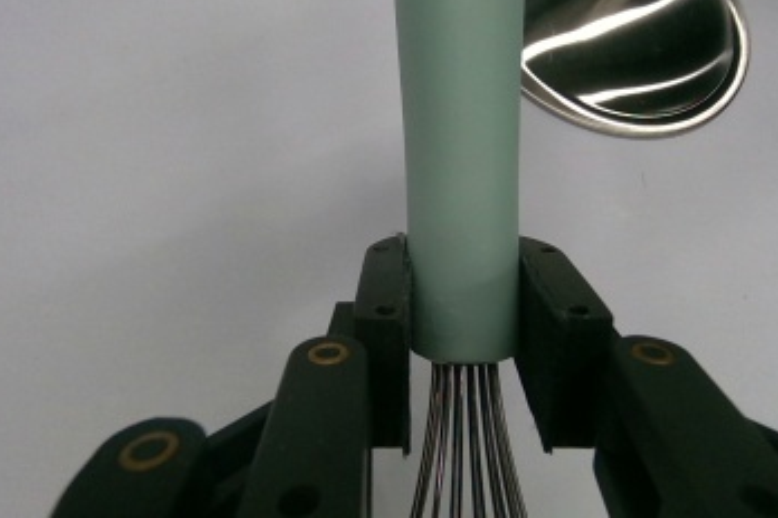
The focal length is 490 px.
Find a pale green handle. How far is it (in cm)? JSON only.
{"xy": [457, 16], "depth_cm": 7.5}
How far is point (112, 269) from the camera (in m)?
0.16
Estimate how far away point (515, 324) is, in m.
0.09
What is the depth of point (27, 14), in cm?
18.5
